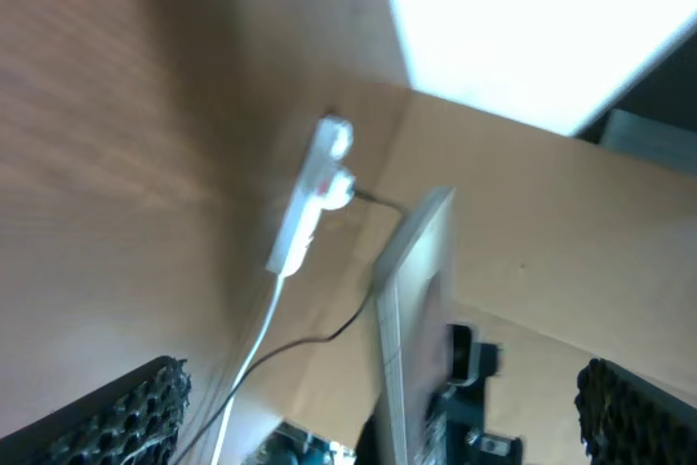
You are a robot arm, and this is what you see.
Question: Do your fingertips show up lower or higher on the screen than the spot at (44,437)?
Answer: higher

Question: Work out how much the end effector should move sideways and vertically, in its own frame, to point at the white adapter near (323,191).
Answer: left 7.9 centimeters and down 10.7 centimeters

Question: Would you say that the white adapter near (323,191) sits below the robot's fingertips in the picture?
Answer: no

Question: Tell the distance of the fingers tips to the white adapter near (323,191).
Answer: about 42.8 centimeters

